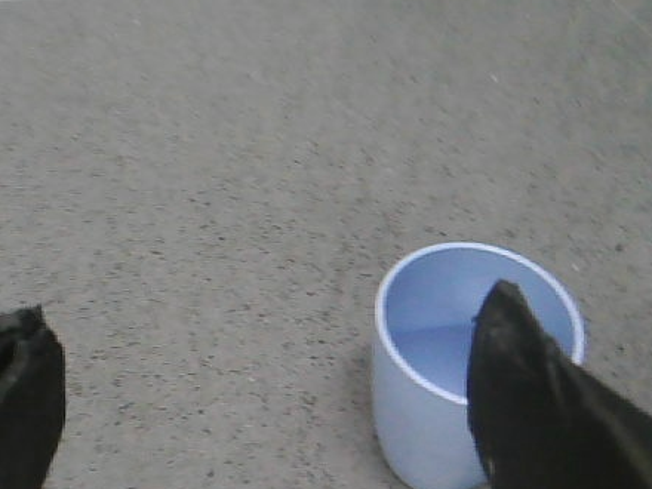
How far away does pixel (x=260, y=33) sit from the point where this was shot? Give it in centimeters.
62.7 centimeters

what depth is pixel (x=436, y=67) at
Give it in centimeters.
59.9 centimeters

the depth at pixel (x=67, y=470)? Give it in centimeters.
34.9 centimeters

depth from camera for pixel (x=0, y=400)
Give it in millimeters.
88 millimeters

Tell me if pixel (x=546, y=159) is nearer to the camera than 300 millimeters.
nope

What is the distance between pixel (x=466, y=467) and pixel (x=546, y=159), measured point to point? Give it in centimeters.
27.5 centimeters

